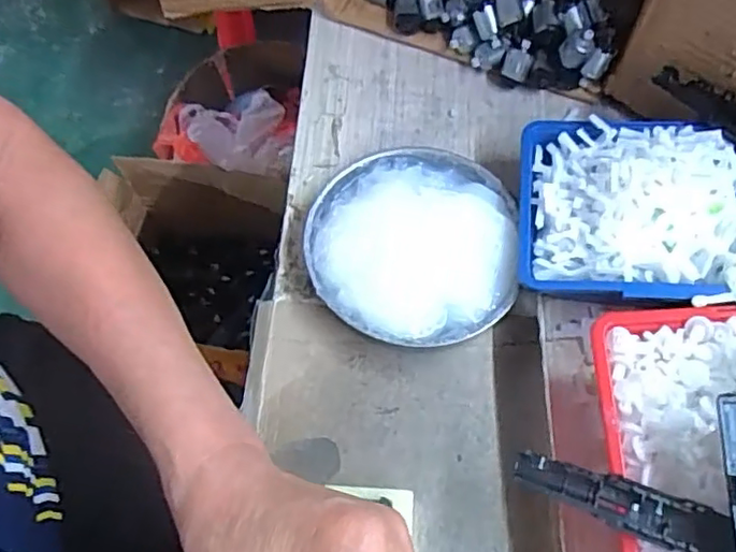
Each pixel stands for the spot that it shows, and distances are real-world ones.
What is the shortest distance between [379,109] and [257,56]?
27.17 inches

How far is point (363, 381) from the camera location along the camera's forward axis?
1.246 ft

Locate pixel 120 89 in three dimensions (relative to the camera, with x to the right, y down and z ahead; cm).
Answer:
(-50.4, -38.4, 137.7)

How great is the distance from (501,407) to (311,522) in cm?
17.5

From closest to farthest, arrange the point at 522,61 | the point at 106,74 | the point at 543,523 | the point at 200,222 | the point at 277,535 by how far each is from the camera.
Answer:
the point at 277,535 < the point at 543,523 < the point at 522,61 < the point at 200,222 < the point at 106,74

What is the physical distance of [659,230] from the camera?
13.93 inches

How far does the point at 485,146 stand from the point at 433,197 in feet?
0.27

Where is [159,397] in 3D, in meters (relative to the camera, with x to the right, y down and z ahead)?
(-0.087, 0.051, 0.278)

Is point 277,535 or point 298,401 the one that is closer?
point 277,535

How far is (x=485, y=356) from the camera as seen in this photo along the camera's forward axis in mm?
386

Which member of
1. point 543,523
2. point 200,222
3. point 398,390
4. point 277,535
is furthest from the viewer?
point 200,222

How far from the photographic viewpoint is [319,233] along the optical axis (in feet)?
1.30

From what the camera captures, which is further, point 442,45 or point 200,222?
point 200,222

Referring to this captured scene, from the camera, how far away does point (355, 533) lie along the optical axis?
22.2cm

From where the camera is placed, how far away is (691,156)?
35.5 centimetres

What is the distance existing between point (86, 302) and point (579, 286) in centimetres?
25.0

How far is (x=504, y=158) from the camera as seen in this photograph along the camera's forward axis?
1.471 ft

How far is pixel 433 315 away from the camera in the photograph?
1.235 ft

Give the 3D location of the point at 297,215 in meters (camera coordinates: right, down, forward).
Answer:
(-0.046, -0.040, 0.430)

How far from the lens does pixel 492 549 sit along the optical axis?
33.7 centimetres

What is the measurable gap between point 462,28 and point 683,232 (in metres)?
0.23

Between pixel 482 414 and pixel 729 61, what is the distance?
260mm

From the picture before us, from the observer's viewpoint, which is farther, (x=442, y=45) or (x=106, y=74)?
(x=106, y=74)
